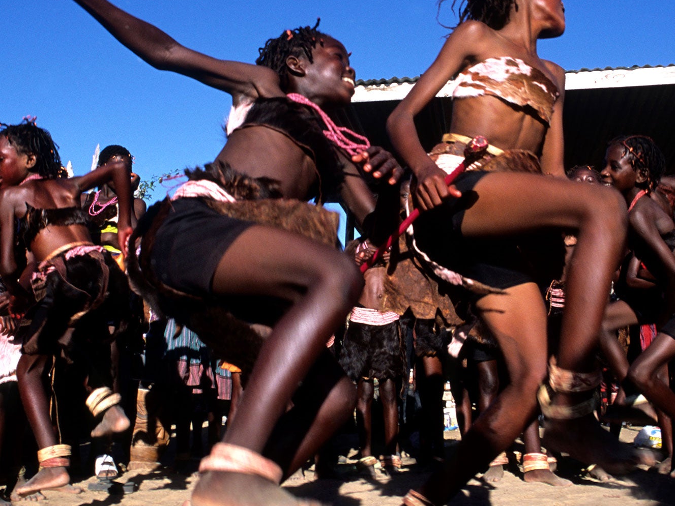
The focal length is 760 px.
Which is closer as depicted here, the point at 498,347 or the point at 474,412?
the point at 498,347

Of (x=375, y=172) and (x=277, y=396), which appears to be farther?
(x=375, y=172)

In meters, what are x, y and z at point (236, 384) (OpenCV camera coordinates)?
(-0.82, 1.06, 6.25)

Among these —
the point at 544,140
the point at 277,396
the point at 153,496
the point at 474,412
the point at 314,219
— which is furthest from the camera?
the point at 474,412

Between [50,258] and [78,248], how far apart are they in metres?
0.17

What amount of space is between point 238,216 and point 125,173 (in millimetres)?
2752

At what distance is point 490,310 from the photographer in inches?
109

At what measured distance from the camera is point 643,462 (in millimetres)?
2416

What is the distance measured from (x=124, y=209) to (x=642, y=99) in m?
6.15

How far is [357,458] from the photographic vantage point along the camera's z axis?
23.4 feet

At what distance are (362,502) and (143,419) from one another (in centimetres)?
273

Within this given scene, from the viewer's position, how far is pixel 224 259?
2136 millimetres

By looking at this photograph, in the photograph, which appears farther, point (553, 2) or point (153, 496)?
point (153, 496)

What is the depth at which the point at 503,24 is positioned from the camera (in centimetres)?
306

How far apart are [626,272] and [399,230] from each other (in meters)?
2.97

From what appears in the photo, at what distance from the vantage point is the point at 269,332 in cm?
236

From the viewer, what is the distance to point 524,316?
107 inches

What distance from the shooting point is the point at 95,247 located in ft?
15.4

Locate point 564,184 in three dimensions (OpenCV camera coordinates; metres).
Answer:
(0.71, -0.21, 2.36)

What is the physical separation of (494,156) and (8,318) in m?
3.26

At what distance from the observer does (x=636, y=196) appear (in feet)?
16.2

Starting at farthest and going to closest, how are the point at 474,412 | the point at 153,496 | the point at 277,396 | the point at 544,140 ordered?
1. the point at 474,412
2. the point at 153,496
3. the point at 544,140
4. the point at 277,396

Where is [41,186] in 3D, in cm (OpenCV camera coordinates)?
(-185, -42, 483)
